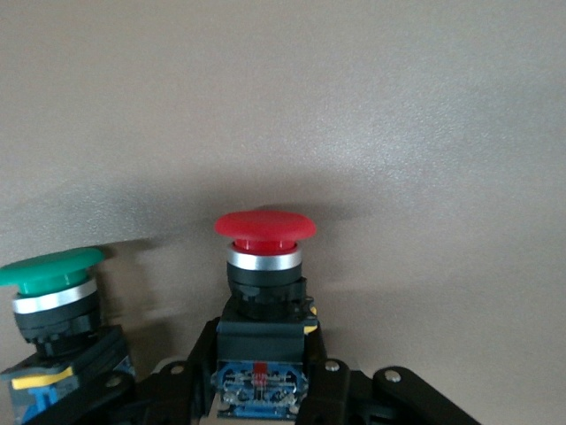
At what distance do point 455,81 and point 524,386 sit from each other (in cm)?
14.0

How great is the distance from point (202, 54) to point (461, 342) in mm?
173

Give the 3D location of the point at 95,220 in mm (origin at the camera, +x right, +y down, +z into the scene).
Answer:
(-89, 3, 159)

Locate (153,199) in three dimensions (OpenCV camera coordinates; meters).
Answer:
(-0.060, -0.007, 0.157)

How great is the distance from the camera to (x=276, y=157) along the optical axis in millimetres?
152

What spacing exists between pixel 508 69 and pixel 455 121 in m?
0.03

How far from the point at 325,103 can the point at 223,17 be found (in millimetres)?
58

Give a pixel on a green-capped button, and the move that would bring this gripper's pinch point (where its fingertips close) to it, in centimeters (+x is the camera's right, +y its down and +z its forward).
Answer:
(51, 270), offset (-8.2, -3.7, -2.9)

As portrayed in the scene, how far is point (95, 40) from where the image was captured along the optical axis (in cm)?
15.1

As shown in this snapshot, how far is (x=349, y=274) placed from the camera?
0.15 meters

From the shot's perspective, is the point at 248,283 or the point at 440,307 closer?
the point at 248,283

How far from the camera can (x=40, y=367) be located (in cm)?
13.0

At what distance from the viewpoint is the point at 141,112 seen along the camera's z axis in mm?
153

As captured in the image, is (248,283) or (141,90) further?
(141,90)

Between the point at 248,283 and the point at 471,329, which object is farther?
the point at 471,329

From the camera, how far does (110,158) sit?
156 millimetres

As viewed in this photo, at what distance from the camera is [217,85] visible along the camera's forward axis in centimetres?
15.0

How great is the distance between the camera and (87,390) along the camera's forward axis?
10.4cm
